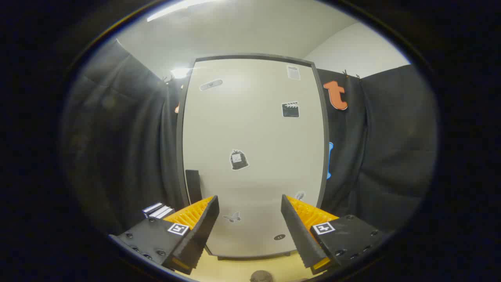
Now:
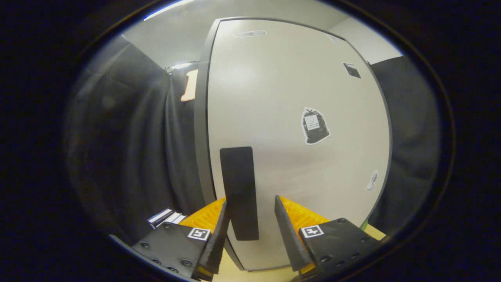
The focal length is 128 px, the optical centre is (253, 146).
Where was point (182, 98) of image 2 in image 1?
[176, 110]
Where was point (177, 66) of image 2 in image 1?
[174, 76]
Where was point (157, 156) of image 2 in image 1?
[153, 158]
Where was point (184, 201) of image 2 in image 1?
[173, 197]
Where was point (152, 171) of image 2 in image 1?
[148, 170]
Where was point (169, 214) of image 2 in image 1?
[160, 207]
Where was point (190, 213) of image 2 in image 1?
[176, 209]
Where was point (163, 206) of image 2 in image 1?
[156, 200]
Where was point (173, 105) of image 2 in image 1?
[169, 115]
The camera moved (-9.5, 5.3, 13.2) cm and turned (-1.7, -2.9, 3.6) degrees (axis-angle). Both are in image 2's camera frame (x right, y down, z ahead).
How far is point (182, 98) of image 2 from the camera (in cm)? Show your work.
Match in image 1: (176, 110)
Lens distortion: too large to triangulate
Depth ≈ 75.5 cm
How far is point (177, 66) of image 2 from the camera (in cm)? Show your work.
Match in image 1: (174, 76)
Lens distortion: too large to triangulate
Depth ≈ 74.8 cm
